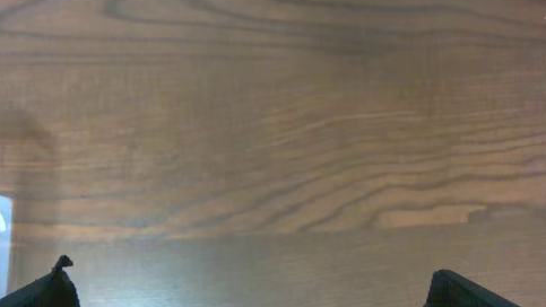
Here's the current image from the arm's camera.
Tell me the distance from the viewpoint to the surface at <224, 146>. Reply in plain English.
The surface at <224, 146> sits about 39.3 cm away.
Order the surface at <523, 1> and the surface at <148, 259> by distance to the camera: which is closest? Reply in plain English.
the surface at <148, 259>
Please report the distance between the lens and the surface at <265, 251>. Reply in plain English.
The camera is 37.9 cm from the surface at <265, 251>.
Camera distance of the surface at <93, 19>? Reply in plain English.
It's roughly 40.5 cm from the lens.
